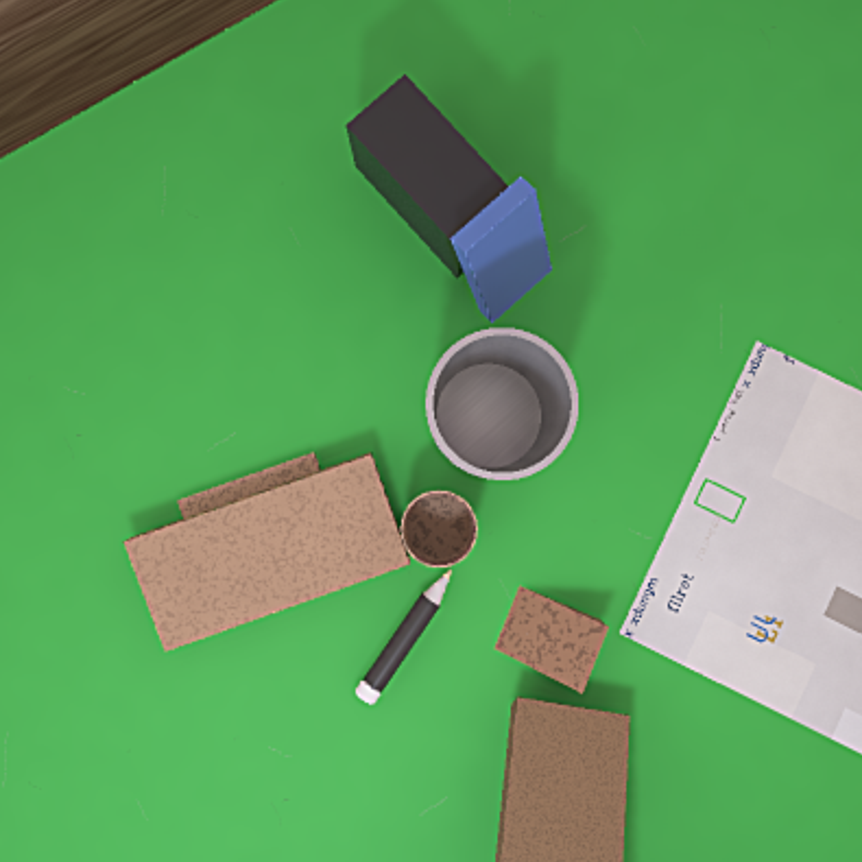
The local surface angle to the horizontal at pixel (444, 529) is 0 degrees.
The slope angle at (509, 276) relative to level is 71 degrees.
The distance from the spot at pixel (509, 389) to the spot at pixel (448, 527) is 0.097 m.
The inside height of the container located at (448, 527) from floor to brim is 0.040 m.
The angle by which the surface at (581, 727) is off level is 23 degrees.
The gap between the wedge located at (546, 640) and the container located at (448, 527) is 0.043 m.
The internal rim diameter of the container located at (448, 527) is 0.043 m.
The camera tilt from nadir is 2 degrees.
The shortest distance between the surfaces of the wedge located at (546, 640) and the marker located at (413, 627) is 0.043 m.
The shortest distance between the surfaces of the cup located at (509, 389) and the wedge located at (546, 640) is 0.073 m.
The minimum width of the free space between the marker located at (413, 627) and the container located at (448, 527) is 0.007 m.
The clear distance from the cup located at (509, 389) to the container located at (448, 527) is 0.015 m.
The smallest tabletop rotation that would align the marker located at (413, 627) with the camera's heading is 30 degrees.
